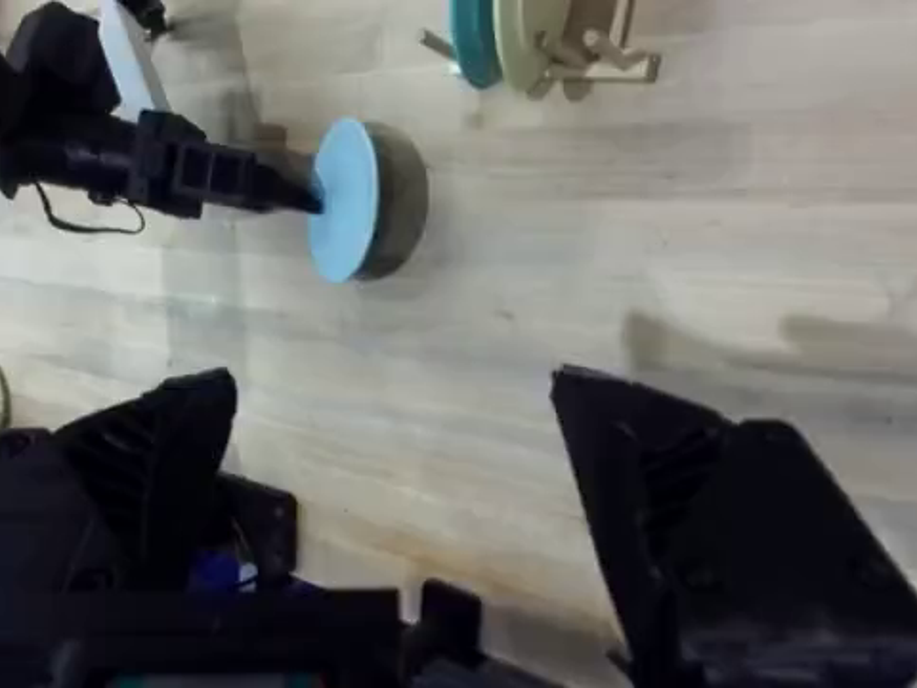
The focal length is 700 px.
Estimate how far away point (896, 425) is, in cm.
34.1
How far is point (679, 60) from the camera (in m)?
0.39
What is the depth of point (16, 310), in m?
0.82
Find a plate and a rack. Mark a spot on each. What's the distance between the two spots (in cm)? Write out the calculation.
Plate: at (341, 197), depth: about 50.0 cm
Rack: at (556, 39), depth: about 37.7 cm
Difference in the image plane: about 13.9 cm
Depth difference = 50.0 - 37.7 = 12.3 cm
Distance = sqrt(difference in the image plane^2 + depth difference^2) = sqrt(13.9^2 + 12.3^2) = 18.6 cm
